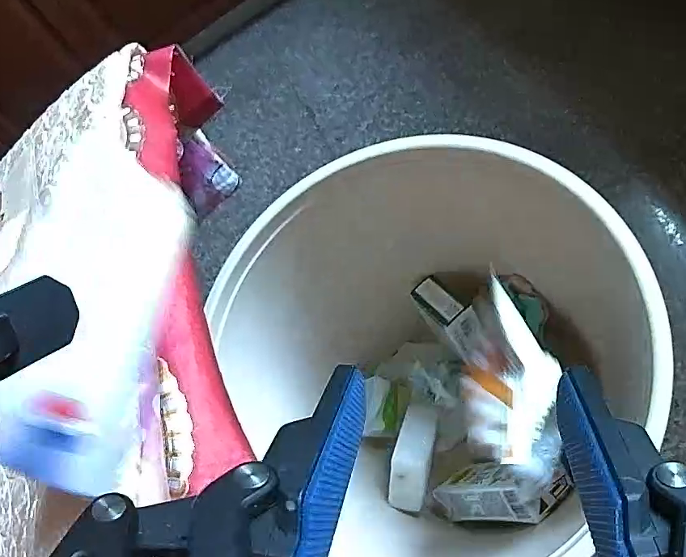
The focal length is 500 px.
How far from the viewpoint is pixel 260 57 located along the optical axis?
1142mm

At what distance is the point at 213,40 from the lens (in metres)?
1.224

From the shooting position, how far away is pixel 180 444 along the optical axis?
0.633 feet

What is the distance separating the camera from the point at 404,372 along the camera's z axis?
451mm

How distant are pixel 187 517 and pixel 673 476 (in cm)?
8.3

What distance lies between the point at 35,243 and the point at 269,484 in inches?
10.99

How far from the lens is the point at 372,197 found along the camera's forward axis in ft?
1.070

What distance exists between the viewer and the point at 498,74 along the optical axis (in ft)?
2.754

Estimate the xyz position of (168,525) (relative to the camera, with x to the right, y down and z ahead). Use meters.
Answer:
(-0.032, 0.042, 0.076)

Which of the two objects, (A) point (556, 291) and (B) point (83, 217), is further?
(A) point (556, 291)

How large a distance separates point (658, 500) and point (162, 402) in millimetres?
188

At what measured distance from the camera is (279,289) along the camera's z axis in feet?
1.124

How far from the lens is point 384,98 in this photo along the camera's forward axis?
3.032 ft

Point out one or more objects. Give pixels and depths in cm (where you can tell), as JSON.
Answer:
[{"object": "bin", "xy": [303, 279], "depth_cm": 35.5}, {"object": "orange-and-white snack bag", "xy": [510, 376]}]

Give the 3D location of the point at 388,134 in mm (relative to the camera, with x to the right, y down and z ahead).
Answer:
(78, -261, 883)

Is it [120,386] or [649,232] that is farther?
[649,232]

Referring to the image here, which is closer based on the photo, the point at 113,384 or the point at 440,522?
the point at 113,384

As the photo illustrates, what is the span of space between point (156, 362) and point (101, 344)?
0.088 feet
